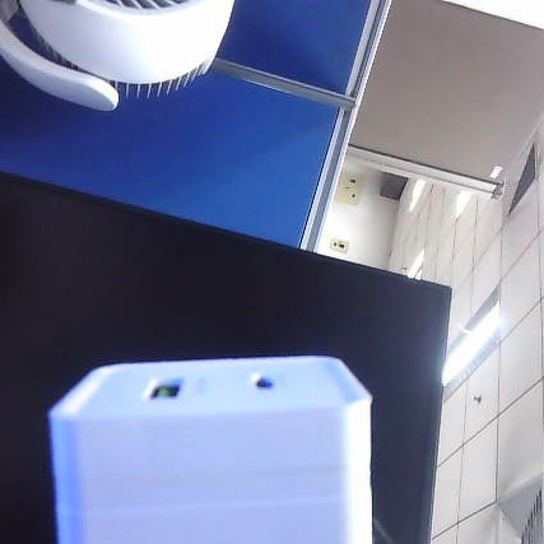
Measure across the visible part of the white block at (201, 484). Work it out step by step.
Actual span: about 4.6 cm
Opposite edges: (56, 486), (370, 483)
Apparent span = sqrt((370 - 56)^2 + (486 - 483)^2) = 314 px
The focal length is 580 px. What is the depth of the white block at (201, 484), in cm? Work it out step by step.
Depth = focal length * actual span / apparent span = 580 * 4.6 / 314 = 8.5 cm
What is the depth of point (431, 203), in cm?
521.0
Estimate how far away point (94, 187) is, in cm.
58.7
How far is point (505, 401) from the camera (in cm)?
368.9
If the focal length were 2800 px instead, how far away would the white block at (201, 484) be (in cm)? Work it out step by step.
Depth = focal length * actual span / apparent span = 2800 * 4.6 / 314 = 41.0 cm
